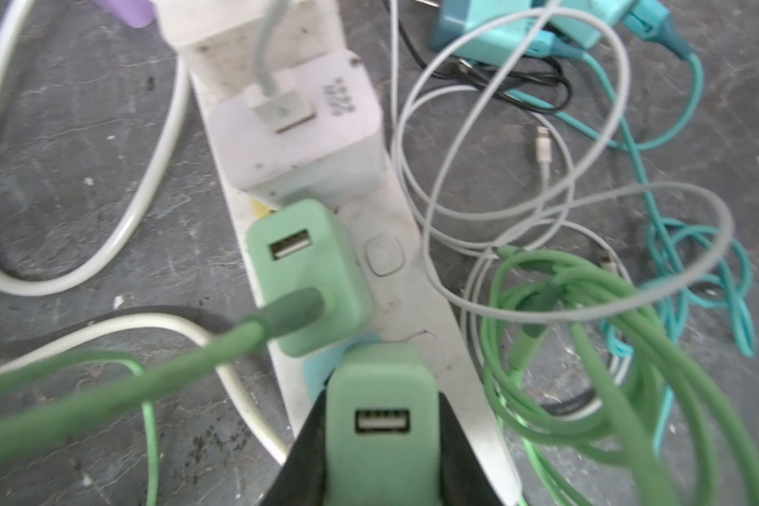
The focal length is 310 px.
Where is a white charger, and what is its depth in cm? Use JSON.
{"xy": [323, 160], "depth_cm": 9.2}
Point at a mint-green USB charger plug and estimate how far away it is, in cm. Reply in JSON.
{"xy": [301, 252], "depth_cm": 9.0}
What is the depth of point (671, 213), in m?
0.169
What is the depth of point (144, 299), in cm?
16.5
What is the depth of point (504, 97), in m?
0.180
